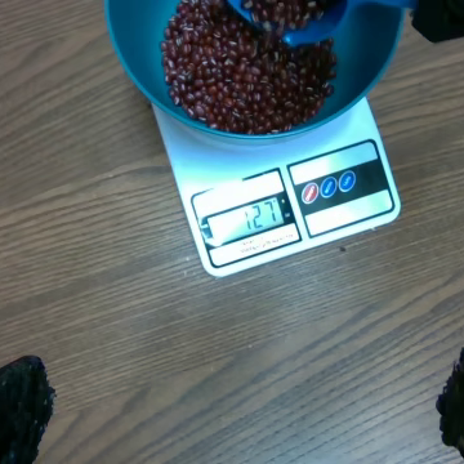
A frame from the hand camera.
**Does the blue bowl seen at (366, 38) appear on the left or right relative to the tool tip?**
Going by the photo, right.

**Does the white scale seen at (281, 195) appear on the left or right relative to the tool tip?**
Going by the photo, right.

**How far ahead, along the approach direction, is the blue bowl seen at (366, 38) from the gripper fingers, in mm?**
226mm in the pointing direction.

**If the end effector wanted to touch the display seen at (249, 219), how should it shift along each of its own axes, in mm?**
It's 4mm left, 52mm down and 206mm forward in the gripper's frame.

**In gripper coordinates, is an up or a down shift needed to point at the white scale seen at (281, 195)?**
The gripper should go down.

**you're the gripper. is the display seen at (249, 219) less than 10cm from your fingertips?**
No

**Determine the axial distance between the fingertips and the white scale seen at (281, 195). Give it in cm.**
The white scale seen at (281, 195) is 21.4cm ahead.

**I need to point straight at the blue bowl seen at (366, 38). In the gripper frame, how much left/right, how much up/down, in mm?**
Go 72mm right and 68mm up.

